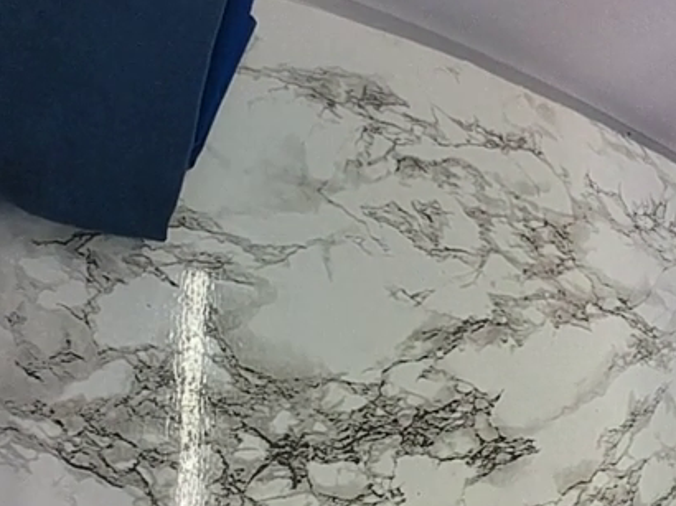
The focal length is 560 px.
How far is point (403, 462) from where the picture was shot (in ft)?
1.081

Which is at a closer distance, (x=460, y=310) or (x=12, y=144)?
(x=12, y=144)

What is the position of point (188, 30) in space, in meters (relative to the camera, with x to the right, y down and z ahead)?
(-0.083, -0.123, 0.284)

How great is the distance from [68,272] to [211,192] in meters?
0.096

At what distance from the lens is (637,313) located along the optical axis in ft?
1.555

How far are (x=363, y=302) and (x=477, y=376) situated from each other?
0.329ft

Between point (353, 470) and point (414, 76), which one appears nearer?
point (353, 470)

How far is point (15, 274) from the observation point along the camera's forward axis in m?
0.262

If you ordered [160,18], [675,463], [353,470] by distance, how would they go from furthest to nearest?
[675,463], [353,470], [160,18]

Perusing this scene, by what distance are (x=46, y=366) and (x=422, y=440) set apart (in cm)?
23.0

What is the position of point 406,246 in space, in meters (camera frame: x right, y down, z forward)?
(0.046, -0.004, 0.374)

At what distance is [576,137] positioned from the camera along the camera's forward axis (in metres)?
0.498

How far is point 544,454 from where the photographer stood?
38.0 cm

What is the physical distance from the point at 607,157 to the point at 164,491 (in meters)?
0.499

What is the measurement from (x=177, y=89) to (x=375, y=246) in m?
0.163

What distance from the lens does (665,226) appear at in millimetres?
539

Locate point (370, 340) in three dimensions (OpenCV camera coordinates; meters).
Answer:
(0.020, 0.054, 0.343)

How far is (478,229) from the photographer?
407mm

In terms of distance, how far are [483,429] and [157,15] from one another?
1.092ft

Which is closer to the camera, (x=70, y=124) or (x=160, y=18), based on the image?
(x=70, y=124)

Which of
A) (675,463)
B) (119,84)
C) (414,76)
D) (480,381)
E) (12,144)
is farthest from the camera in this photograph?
(675,463)

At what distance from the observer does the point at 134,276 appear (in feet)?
0.953

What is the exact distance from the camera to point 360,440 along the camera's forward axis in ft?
1.054
